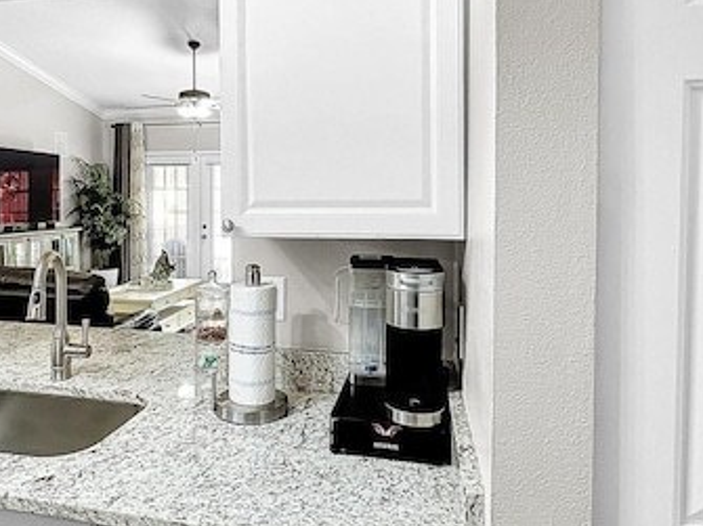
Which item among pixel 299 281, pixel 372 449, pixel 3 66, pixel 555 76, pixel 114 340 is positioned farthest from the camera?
pixel 3 66

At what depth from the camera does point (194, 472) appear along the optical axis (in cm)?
115

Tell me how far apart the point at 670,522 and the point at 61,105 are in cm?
771

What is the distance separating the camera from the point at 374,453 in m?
1.23

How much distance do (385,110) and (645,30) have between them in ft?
1.65

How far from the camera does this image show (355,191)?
1.24 m

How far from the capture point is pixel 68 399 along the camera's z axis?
5.20 ft

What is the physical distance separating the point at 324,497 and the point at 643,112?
0.76 m

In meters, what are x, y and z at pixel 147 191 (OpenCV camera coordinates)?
(-2.79, -0.99, 8.16)

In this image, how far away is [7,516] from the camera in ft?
3.51

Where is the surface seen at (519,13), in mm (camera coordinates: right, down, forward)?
(215, -328, 811)

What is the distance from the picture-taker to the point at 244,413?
4.54 ft

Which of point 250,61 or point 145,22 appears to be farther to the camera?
point 145,22

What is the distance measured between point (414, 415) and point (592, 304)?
19.6 inches

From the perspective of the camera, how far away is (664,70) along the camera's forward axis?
81 cm

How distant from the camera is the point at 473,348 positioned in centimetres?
121

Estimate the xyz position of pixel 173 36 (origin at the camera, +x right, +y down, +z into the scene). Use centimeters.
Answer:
(-162, -206, 532)

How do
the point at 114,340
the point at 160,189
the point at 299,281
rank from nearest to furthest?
the point at 299,281, the point at 114,340, the point at 160,189

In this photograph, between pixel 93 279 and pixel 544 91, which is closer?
pixel 544 91

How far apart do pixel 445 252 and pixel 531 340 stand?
843 millimetres

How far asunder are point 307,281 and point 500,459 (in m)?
0.91

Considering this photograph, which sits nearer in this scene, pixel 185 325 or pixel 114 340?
pixel 114 340

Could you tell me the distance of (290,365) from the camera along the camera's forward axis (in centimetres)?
167
